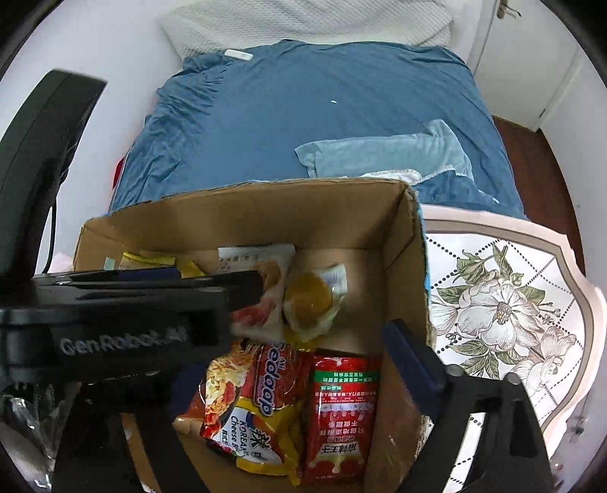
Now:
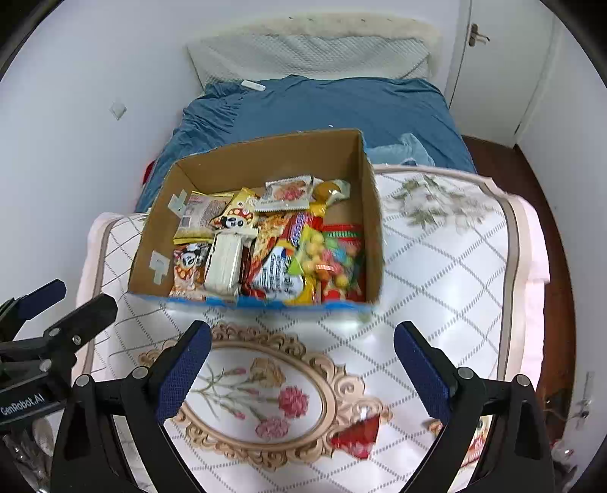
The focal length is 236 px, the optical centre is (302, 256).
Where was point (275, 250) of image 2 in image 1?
[236, 410]
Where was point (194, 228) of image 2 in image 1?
hidden
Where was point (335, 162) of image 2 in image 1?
[341, 234]
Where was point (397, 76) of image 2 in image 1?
[413, 43]
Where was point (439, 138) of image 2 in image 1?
[471, 124]
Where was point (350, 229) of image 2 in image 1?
[359, 368]
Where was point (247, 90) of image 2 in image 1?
[231, 61]
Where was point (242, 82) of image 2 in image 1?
[225, 52]
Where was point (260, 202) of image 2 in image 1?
hidden
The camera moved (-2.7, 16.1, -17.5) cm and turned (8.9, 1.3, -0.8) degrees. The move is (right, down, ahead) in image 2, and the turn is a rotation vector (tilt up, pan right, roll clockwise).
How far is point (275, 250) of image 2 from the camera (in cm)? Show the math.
In image 1: (236, 410)
Lens distortion: too large to triangulate
Depth ~ 31.6 cm
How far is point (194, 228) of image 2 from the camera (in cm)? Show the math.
In image 1: hidden, so can't triangulate
Depth ~ 35.7 cm
